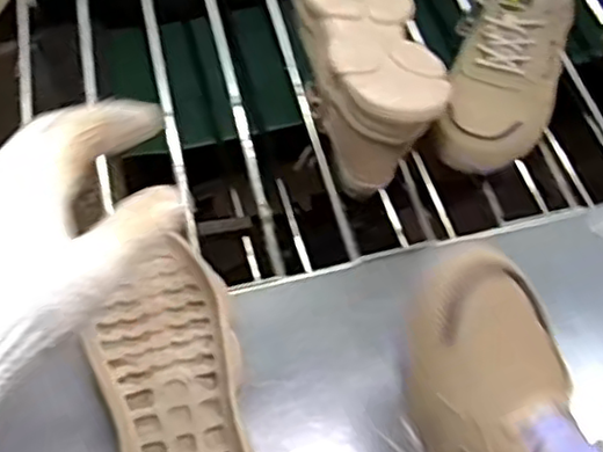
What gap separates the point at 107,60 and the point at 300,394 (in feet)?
2.43

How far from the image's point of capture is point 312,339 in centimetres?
59.0

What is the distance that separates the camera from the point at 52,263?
0.34 m

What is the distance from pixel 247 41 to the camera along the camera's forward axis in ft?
3.98

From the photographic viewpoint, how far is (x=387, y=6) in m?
0.72

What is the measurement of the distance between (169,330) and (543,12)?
44.9cm

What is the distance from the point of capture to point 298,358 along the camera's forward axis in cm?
58.7

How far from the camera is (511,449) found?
0.39 meters

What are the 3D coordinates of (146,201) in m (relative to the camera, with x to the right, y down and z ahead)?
(-0.078, -0.012, 0.372)

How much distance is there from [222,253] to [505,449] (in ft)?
3.09

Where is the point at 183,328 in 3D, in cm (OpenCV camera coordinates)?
(-9.3, 8.1, 59.0)

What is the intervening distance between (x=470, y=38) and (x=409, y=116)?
0.16m

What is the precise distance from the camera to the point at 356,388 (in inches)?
22.68

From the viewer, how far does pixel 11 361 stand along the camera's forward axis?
1.077 ft

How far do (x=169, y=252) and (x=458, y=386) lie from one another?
0.28 m

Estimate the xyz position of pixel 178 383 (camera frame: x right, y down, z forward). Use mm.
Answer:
(-93, 118, 558)

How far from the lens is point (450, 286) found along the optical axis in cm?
40.6
